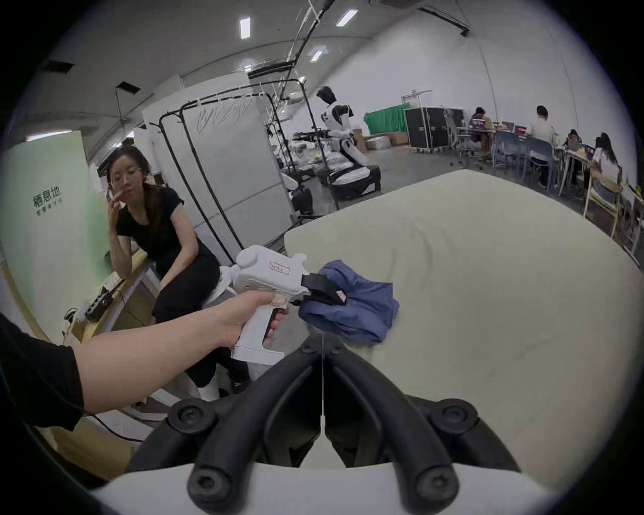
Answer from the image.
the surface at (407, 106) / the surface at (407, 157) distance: 11.9 ft.
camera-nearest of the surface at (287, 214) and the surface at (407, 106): The surface at (287, 214).
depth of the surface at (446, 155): 12.2 ft.
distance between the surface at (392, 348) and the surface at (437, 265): 0.9 ft.
